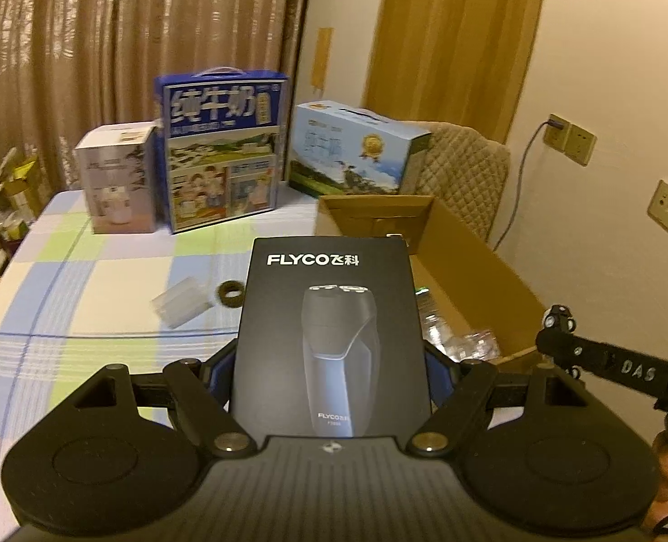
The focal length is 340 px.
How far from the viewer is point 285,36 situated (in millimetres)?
1199

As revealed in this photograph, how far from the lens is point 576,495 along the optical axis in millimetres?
37

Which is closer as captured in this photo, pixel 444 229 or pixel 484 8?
pixel 444 229

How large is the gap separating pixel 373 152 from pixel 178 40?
1.16m

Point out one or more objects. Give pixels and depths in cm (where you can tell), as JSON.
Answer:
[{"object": "black FLYCO shaver box", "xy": [330, 333], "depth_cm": 13.2}, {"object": "tall blue milk carton", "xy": [223, 149], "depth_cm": 53.6}, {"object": "dark ring", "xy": [229, 294]}, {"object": "lighter blue milk carton", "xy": [359, 155], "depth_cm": 64.5}, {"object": "small clear plastic container", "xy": [179, 302]}, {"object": "checked tabletop", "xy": [83, 288], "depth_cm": 43.0}]

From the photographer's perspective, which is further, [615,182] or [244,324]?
[615,182]

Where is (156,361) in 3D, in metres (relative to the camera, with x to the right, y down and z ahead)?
(-0.223, 0.115, 0.373)

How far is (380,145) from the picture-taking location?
2.002 feet

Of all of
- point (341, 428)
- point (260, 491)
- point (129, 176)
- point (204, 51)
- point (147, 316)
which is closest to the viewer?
point (260, 491)

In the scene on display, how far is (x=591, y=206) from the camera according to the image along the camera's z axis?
26.16 inches

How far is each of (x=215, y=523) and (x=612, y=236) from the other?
2.994 ft

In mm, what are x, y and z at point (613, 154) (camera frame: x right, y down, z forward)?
(677, -277, 570)

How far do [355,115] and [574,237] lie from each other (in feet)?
2.11

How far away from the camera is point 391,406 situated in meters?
0.11

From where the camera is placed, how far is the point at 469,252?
0.49 meters

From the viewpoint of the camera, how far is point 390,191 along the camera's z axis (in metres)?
0.64

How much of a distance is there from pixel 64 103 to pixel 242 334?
170.2cm

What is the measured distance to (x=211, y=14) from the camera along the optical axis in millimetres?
1067
